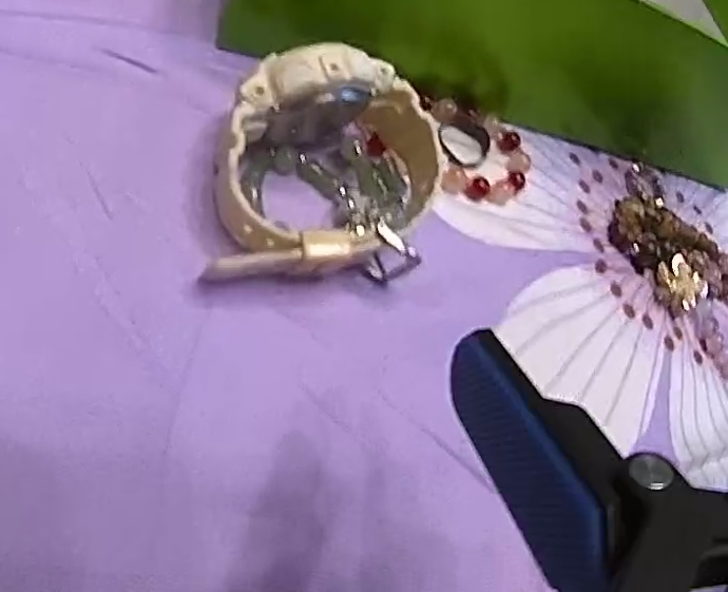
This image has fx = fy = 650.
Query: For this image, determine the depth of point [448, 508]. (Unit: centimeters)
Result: 17.2 centimeters
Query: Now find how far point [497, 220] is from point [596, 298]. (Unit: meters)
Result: 0.049 meters
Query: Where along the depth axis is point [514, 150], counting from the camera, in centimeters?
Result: 24.2 centimeters
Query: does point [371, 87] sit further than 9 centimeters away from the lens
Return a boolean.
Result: True
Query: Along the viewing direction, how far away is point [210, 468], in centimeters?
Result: 14.9 centimeters
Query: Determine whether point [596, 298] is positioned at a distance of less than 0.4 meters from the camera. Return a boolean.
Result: True
